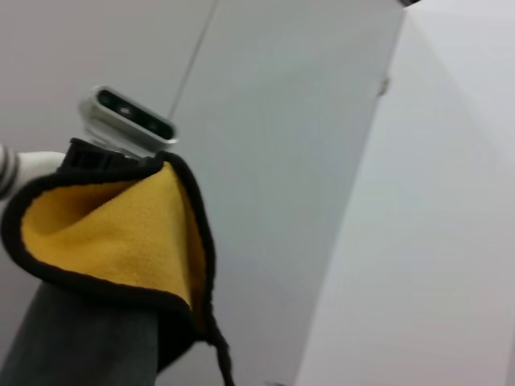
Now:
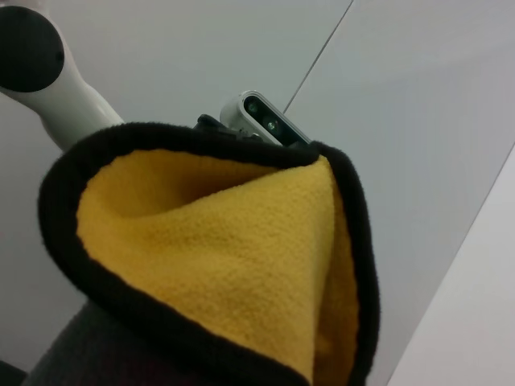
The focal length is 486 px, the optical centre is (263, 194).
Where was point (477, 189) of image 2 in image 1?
[344, 170]
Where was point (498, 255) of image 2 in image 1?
[368, 223]
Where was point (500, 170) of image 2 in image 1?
[360, 151]
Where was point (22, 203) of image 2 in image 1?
out of view
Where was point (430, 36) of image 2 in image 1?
[282, 43]
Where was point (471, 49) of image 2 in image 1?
[319, 50]
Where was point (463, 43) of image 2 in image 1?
[311, 45]
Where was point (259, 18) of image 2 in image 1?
[124, 45]
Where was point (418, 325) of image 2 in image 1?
[314, 296]
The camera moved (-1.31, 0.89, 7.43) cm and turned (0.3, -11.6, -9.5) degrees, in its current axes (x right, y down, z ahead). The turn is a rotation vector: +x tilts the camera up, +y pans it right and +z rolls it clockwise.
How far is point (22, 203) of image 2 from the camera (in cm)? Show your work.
Same point in image 1: out of view, so can't triangulate
Depth ≈ 63.2 cm
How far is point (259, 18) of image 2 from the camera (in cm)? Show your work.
Same point in image 1: (124, 45)
Lens distortion: small
Without the rotation = (124, 45) rotated by (-0.3, 11.6, 9.5) degrees = (251, 40)
Shift in y = 40 - 18 = 22 px
Pixels from centre = 40 - 194 = -154 px
Depth = (focal length * move down - pixels from centre * move ahead) / shift = (486 * 0.89 - (-154) * 7.43) / 22 = (432.54 - (-1144.22)) / 22 = 1576.76 / 22 = 71.7 cm
